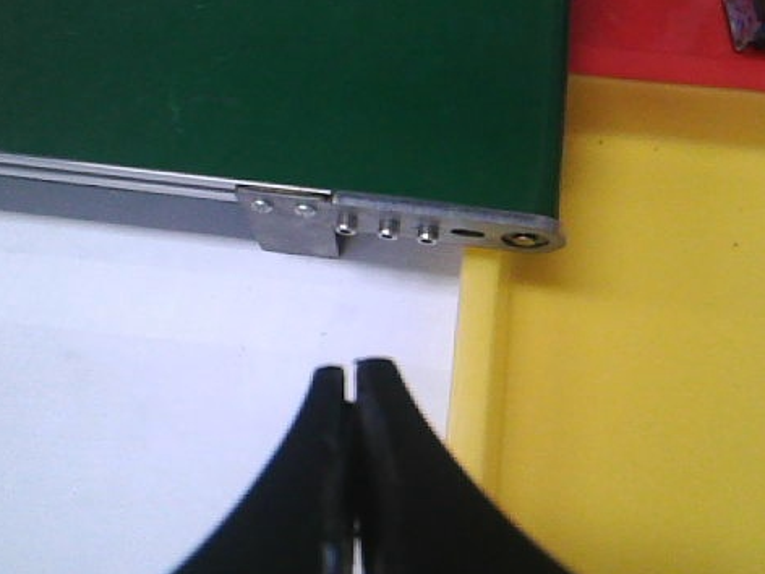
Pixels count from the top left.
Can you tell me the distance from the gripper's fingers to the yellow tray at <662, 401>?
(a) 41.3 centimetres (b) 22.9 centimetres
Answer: (b) 22.9 centimetres
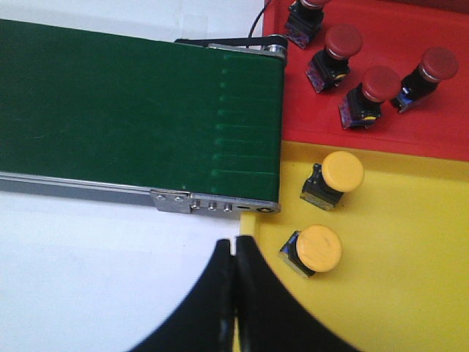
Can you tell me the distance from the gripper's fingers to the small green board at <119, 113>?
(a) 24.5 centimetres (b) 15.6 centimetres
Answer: (a) 24.5 centimetres
